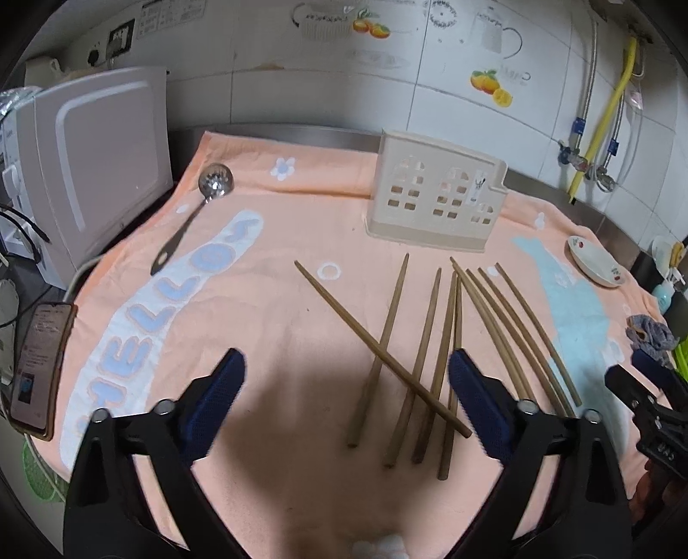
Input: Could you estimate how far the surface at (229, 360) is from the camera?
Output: Approximately 95 mm
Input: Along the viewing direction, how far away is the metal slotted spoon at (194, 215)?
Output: Approximately 348 mm
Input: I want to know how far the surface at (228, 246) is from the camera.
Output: Approximately 303 mm
